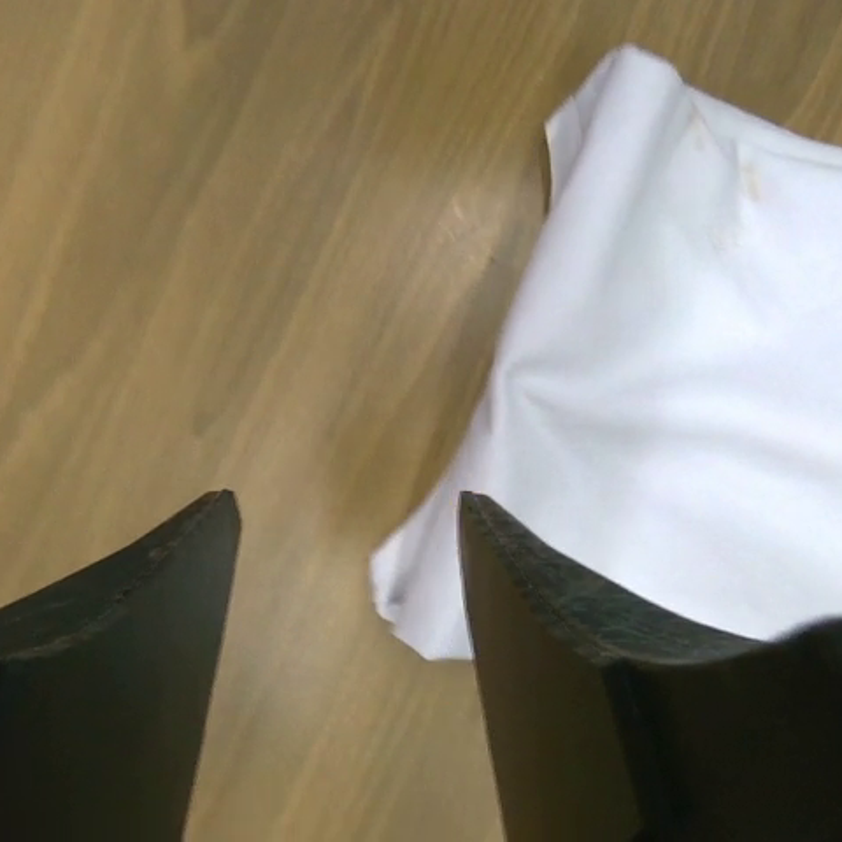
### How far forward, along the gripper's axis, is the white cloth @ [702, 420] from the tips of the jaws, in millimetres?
It's 72 mm.

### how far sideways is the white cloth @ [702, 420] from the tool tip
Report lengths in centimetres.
Close to 12 cm to the right.

